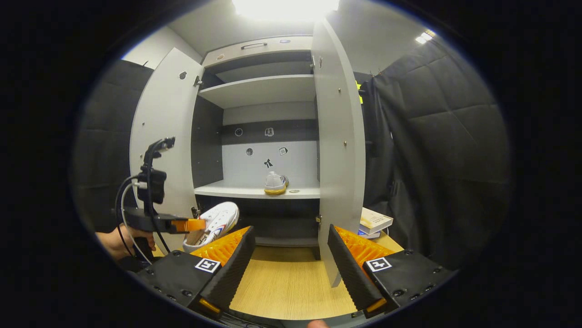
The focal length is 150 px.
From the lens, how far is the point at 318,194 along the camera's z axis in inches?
16.69

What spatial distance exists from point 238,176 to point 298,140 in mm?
369

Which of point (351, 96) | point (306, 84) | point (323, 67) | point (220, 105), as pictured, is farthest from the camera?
point (220, 105)

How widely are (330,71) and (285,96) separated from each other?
412 millimetres

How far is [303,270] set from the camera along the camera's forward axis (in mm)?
384

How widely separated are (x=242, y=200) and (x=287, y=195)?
1.329ft

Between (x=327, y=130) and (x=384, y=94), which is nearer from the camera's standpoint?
(x=327, y=130)

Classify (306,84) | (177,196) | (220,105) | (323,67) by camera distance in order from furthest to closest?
(220,105), (306,84), (177,196), (323,67)

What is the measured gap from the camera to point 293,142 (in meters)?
0.684

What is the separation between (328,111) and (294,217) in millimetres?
523

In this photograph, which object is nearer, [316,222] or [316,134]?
[316,222]

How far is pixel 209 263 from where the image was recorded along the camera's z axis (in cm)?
6.0

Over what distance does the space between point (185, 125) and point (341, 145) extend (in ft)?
1.634

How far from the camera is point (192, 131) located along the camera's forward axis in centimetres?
43.0

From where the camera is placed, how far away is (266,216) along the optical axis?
0.639 metres

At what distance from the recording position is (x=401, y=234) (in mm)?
709

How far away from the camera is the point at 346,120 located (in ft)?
0.609

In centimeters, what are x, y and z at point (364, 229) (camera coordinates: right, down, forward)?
(36.2, 35.2, 59.5)

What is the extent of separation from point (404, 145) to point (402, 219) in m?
0.579

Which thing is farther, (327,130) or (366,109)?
(366,109)

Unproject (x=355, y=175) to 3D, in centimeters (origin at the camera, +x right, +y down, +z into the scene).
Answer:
(7.8, 1.1, 16.6)

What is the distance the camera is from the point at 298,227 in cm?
53.2

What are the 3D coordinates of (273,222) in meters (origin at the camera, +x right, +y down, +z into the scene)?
(-0.082, 0.266, 0.581)
